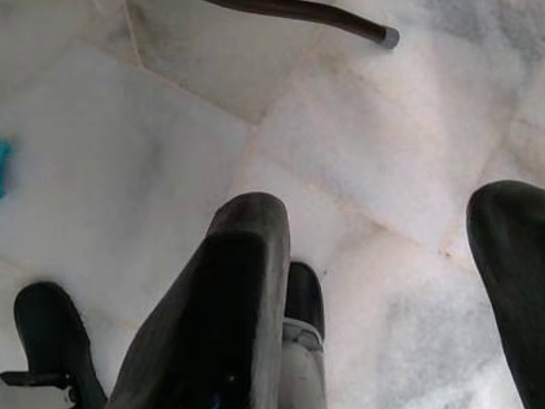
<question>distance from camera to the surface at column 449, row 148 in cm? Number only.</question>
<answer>65.7</answer>
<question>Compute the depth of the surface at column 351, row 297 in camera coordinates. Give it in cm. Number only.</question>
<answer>64.4</answer>
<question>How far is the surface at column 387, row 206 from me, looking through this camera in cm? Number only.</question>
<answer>65.2</answer>
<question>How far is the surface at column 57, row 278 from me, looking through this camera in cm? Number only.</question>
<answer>65.9</answer>
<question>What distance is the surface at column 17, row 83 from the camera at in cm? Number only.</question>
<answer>67.7</answer>
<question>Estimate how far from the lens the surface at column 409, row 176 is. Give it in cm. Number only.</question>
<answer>65.5</answer>
